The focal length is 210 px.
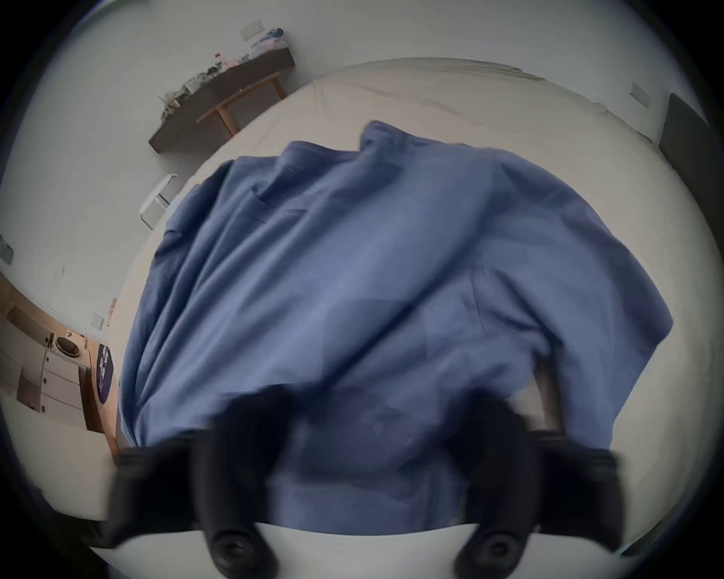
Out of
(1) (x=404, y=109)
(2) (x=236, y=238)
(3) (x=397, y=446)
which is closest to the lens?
(3) (x=397, y=446)

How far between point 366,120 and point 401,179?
0.639 feet

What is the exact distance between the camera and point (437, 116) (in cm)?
21.3

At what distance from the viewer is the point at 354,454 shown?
3.53 inches

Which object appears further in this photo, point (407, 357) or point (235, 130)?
point (235, 130)

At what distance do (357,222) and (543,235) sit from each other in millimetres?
134

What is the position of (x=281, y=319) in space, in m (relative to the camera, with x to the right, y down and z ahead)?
(-0.053, 0.019, 0.133)

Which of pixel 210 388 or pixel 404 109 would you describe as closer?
pixel 210 388

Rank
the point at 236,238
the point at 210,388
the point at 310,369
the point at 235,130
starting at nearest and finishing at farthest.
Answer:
1. the point at 310,369
2. the point at 210,388
3. the point at 236,238
4. the point at 235,130

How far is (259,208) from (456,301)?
18.3 cm

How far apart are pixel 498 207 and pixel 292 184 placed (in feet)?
0.575

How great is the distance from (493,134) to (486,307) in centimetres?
21.7

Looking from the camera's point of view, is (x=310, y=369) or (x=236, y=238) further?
(x=236, y=238)

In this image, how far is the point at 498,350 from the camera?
9.3 centimetres

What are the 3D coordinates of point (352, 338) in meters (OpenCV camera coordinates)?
(-0.005, 0.025, 0.111)

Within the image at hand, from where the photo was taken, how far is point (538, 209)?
11.6 centimetres

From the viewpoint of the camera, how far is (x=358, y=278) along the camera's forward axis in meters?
0.122

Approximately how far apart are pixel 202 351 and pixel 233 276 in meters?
0.069

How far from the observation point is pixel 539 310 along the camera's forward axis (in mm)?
96

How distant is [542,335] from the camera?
0.094 meters

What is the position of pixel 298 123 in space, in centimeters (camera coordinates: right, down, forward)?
(-12.4, -32.4, 32.2)

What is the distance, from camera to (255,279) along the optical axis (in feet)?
0.469

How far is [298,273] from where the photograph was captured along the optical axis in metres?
0.141
